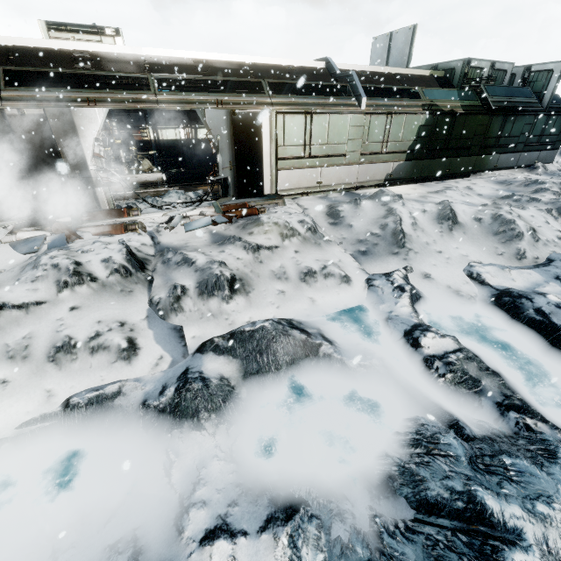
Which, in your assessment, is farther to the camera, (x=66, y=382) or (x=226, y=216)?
(x=226, y=216)

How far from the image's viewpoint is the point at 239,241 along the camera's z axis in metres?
6.86

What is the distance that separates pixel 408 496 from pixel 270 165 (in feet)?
31.9

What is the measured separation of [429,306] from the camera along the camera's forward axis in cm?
653

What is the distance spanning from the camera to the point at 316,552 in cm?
270

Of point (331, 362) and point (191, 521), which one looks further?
point (331, 362)

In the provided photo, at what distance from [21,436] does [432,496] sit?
17.2 ft

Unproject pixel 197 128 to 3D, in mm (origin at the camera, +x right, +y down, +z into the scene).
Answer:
(-4658, -8552, 15773)

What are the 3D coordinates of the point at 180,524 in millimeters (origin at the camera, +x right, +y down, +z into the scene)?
(-1064, 2589, 2975)

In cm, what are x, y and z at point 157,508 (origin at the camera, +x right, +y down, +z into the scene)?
(-140, 260, 319)

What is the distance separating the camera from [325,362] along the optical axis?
493cm

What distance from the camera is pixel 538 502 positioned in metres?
2.75

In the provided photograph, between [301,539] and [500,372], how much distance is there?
4.13 meters

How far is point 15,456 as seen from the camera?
373 cm

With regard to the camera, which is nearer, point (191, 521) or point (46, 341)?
point (191, 521)

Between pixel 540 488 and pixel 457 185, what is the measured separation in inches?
531

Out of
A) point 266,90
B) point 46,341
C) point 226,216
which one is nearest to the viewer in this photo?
point 46,341

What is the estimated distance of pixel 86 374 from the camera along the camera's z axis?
14.6ft

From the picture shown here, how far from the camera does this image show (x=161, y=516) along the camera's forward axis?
3105 mm

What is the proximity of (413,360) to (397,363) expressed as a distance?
0.90 feet

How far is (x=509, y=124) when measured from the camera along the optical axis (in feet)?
45.4

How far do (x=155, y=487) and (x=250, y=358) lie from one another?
204 centimetres

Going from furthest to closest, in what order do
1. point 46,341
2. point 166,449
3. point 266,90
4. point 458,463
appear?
point 266,90 → point 46,341 → point 166,449 → point 458,463
